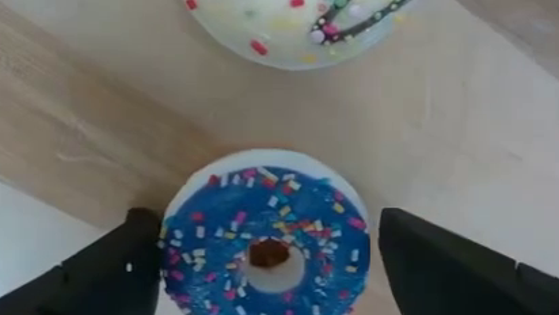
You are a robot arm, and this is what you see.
<question>i need the depth for the small blue-iced sprinkled donut at <267, 251>
Tell me briefly.</question>
<answer>The distance from the camera to the small blue-iced sprinkled donut at <267, 251> is 10cm.</answer>
<question>In this image, is pixel <386, 212> over 20cm away from the camera? Reply YES or NO.</question>
<answer>NO.</answer>
<question>What's the distance from my viewpoint to pixel <272, 160>? Tell me briefly.</question>
<answer>The range from the camera to pixel <272, 160> is 9cm.</answer>
<question>Report the depth value at pixel <183, 31>. Tell me briefly.</question>
<answer>From the lens, pixel <183, 31> is about 9cm away.</answer>
<question>How far into the scene is pixel <504, 8>, counting from the camera? Tell me briefly.</question>
<answer>From the lens, pixel <504, 8> is about 10cm away.</answer>
<question>Give me the range from the camera to pixel <383, 22>. Tell me briefly.</question>
<answer>Relative to the camera, pixel <383, 22> sits at a depth of 9cm.</answer>
